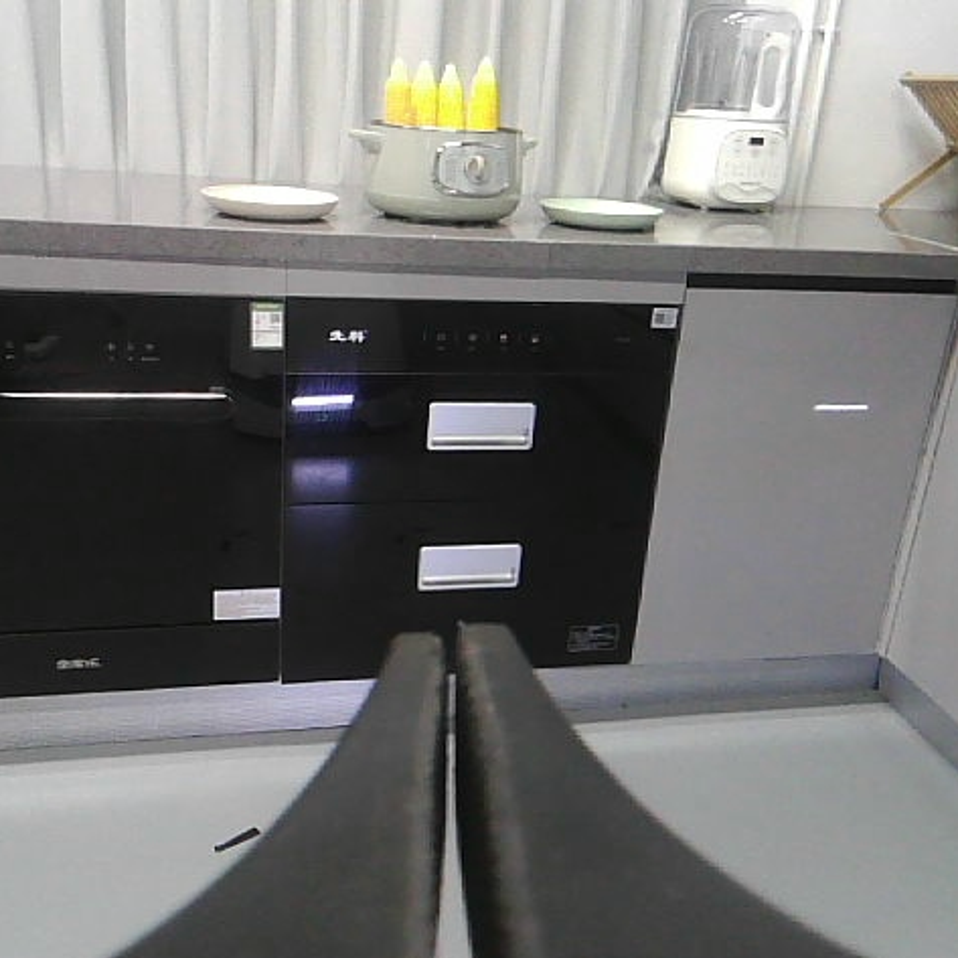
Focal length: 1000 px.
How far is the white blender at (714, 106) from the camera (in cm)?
197.3
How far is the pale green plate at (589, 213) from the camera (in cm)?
154.0
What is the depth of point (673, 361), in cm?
151.8
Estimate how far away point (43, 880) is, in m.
1.32
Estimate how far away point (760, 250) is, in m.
1.47
